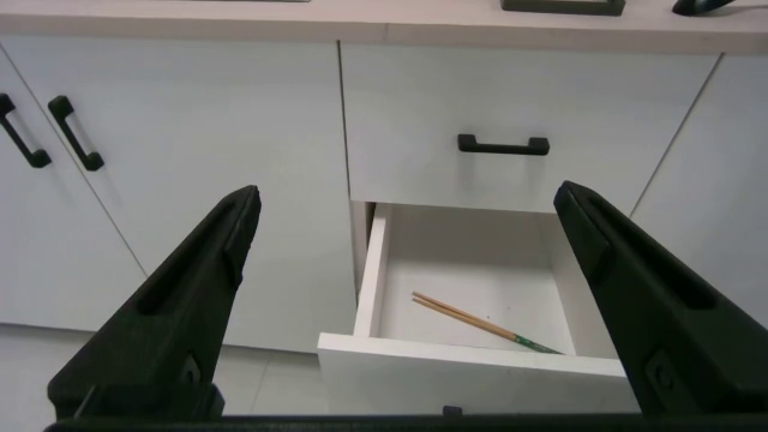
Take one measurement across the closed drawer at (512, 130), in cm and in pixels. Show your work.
Actual size ≈ 37.4 cm
Opposite edges: (347, 125), (672, 135)
Apparent size = √((672 − 347)² + (135 − 125)²) = 325 px
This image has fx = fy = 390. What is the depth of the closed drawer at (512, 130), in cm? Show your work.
Distance from the camera = focal length × actual size / apparent size = 390 × 37.4 / 325 = 44.9 cm
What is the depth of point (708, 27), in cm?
36.7
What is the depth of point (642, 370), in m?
0.088
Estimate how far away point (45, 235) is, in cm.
67.0
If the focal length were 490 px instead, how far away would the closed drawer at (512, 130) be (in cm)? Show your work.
Distance from the camera = focal length × actual size / apparent size = 490 × 37.4 / 325 = 56.4 cm
